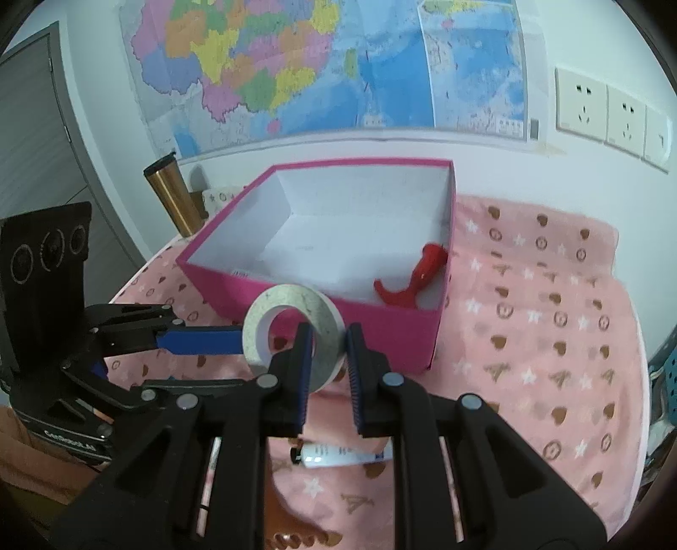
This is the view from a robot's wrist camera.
The nearer to the camera, of the grey-white tape roll seen at x=292, y=301 and the pink box seen at x=381, y=334, is the grey-white tape roll.
Behind the white tube seen at x=339, y=458, at a greater camera distance, sits the gold flask seen at x=174, y=199, by 326 mm.
Relative to the camera, the surface at x=231, y=341 sits at a depth of 142 mm.
The estimated distance from the pink box seen at x=381, y=334 to the surface at x=382, y=73 is 322 mm.
